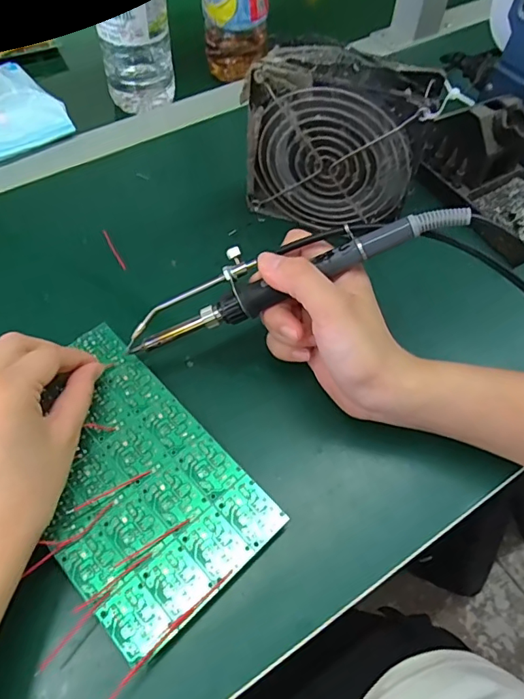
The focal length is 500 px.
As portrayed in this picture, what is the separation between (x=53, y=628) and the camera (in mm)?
251

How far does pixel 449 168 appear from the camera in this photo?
0.410 m

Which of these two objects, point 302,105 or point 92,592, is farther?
point 302,105

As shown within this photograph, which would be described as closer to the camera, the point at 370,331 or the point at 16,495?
the point at 16,495

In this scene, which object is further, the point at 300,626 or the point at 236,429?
the point at 236,429

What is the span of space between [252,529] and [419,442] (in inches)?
4.59

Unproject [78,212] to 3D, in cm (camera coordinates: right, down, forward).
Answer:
(-14.8, -11.0, 40.3)

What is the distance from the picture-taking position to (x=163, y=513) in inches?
10.69

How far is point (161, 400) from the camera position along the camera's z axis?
0.306m

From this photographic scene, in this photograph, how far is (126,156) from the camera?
442 mm

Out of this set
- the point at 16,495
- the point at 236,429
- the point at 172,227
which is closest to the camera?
the point at 16,495

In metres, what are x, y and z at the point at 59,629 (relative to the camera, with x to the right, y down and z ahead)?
(-0.102, 0.141, 0.252)

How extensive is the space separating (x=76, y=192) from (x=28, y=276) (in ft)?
0.318

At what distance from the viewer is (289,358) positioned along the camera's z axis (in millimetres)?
315

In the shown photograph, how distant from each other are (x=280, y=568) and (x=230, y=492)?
4.9cm

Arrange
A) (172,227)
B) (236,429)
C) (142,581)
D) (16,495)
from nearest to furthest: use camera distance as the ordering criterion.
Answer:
(16,495) < (142,581) < (236,429) < (172,227)

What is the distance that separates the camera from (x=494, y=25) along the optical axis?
0.407m

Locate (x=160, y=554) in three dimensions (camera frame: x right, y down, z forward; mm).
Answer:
(-53, 107, 261)

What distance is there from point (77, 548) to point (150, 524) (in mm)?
38

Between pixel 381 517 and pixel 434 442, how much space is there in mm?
57

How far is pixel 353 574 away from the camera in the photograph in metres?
0.271

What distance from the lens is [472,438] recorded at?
29.4cm

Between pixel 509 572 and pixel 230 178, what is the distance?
0.949 metres
